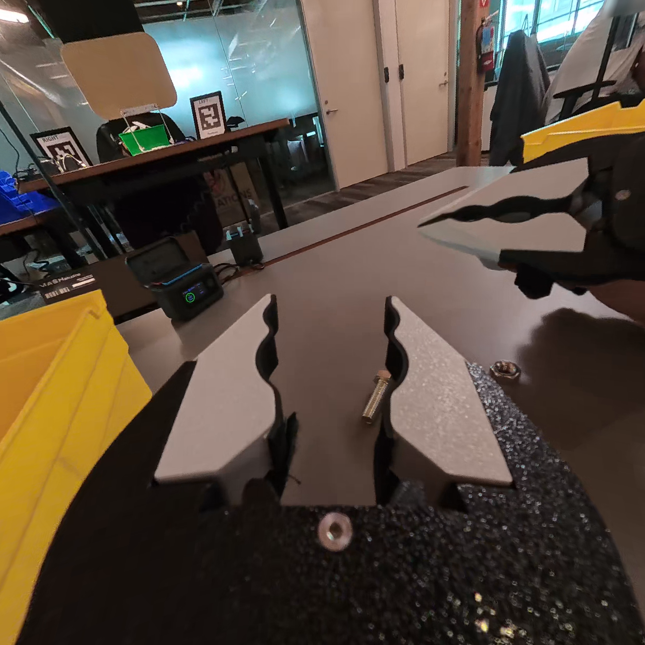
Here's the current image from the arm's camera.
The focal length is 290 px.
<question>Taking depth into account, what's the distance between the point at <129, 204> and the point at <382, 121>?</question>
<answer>approx. 3.74 meters</answer>
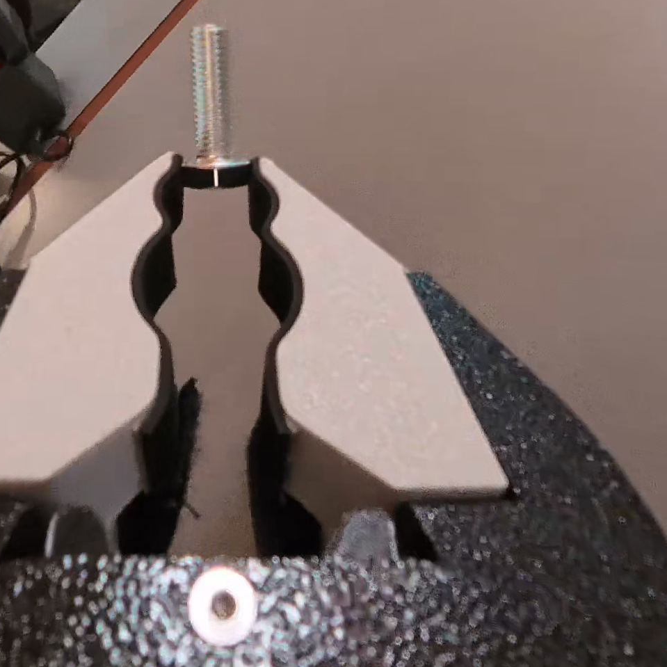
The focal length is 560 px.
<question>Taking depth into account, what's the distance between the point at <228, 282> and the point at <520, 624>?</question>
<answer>approx. 0.16 meters</answer>
